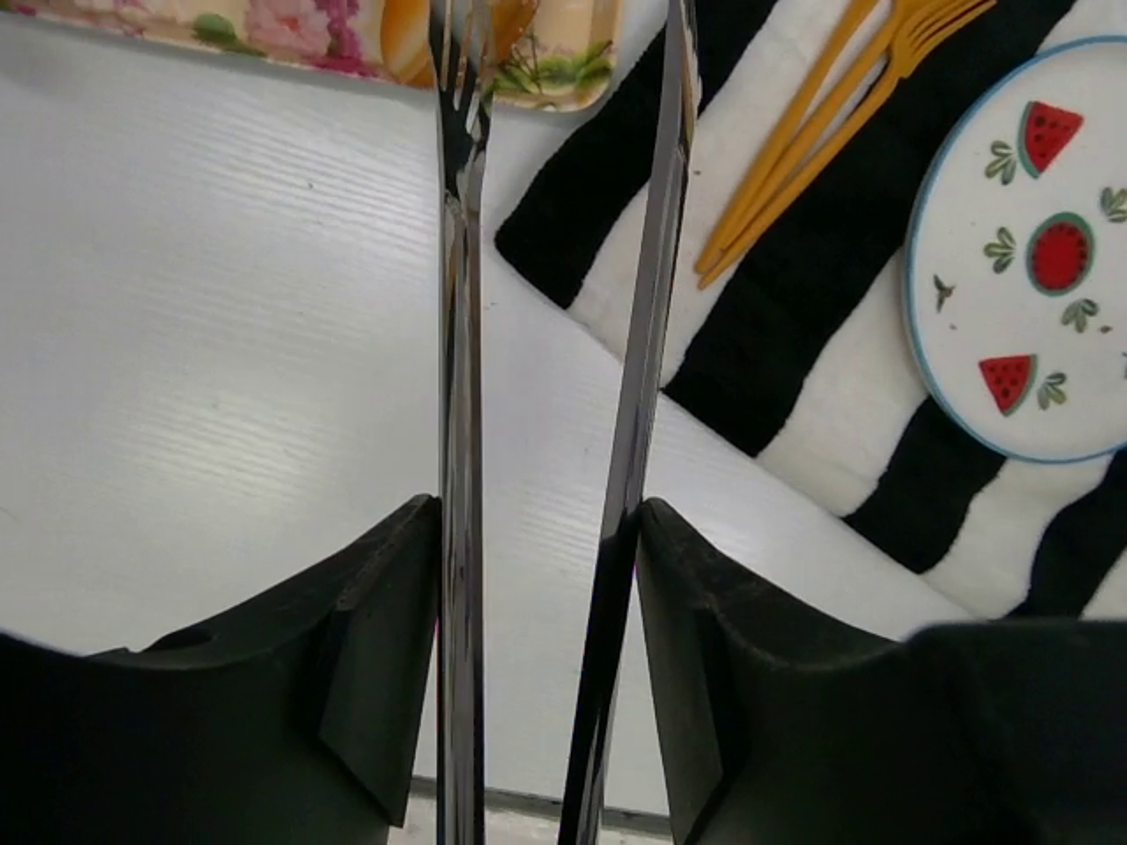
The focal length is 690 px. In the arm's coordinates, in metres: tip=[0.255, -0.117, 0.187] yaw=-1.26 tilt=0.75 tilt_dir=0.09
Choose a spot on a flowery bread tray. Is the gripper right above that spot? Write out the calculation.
Flowery bread tray: at (557, 43)
Where the gripper would land: (481, 407)
Error right in the image ≈ 0.036 m
Error up in the image ≈ 0.157 m
Image right, in the arm's axes = (cos(yaw), sin(yaw)) = (cos(-1.26), sin(-1.26)) = (0.306, -0.952)
Image up, in the arm's axes = (-sin(yaw), cos(yaw)) = (0.952, 0.306)
Move = error right × image right + error up × image up = 0.036 × (0.306, -0.952) + 0.157 × (0.952, 0.306) = (0.160, 0.014) m
Goal = tip + move = (0.255, -0.117) + (0.160, 0.014) = (0.415, -0.103) m
Length of the move = √(0.160² + 0.014²) = 0.161 m
Lined up (within 0.02 m)? 0.161 ≥ 0.02, so no
